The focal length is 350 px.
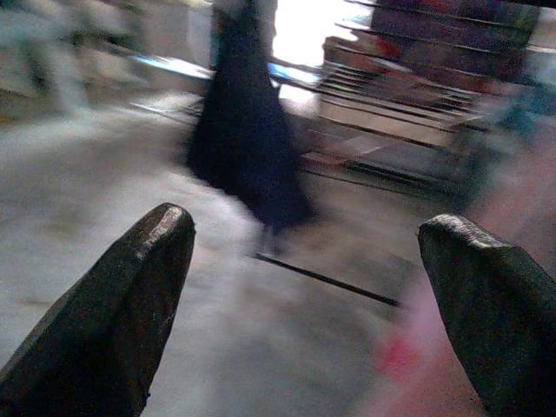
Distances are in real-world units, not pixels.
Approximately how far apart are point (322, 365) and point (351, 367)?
72mm

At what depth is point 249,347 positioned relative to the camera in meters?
0.880

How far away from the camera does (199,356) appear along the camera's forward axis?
850 mm

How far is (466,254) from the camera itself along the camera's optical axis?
0.080 metres

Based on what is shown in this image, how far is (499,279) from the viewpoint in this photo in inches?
2.75

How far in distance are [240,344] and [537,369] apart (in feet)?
2.924

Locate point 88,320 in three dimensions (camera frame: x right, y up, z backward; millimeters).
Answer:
(-31, -19, -58)

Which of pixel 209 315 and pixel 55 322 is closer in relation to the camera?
pixel 55 322

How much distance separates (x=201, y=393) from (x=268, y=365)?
6.42 inches

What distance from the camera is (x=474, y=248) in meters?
0.078

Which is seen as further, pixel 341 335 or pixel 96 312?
pixel 341 335

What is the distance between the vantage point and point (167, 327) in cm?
8.5

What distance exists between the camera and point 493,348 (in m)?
0.071

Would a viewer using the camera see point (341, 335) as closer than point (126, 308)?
No

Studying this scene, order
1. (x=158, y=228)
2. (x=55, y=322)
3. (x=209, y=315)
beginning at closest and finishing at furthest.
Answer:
1. (x=55, y=322)
2. (x=158, y=228)
3. (x=209, y=315)

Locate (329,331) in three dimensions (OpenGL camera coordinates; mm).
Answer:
(139, -334, -941)

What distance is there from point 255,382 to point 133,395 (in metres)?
0.847

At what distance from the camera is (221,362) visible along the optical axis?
84.7 centimetres

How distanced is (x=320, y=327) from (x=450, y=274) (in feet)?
3.009

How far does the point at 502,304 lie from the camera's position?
6.8 cm

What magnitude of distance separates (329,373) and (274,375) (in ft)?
0.447

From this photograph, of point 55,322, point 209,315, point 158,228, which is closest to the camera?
point 55,322

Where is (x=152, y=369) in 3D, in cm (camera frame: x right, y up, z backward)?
(-2.7, -3.6, -7.7)
